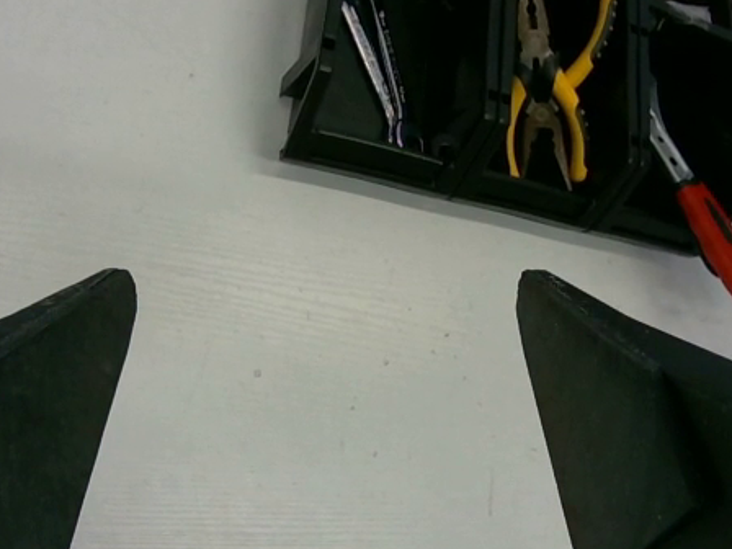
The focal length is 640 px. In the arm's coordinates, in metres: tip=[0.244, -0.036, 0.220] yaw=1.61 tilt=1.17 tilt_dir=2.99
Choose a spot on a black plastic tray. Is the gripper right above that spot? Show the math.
Black plastic tray: at (345, 113)
Going straight down, the gripper lands at: (172, 337)
Error right in the picture ≈ 0.107 m
Error up in the picture ≈ 0.153 m
Picture right, in the arm's axes = (cos(yaw), sin(yaw)) = (cos(1.61), sin(1.61)) = (-0.039, 0.999)
Picture up, in the arm's axes = (-sin(yaw), cos(yaw)) = (-0.999, -0.039)
Move = error right · picture right + error up · picture up = 0.107 · (-0.039, 0.999) + 0.153 · (-0.999, -0.039) = (-0.157, 0.101) m
Target = tip + move = (0.244, -0.036) + (-0.157, 0.101) = (0.087, 0.065) m
Distance to move = √((-0.157)² + 0.101²) = 0.187 m
Lined up (within 0.02 m)? 0.187 ≥ 0.02, so no
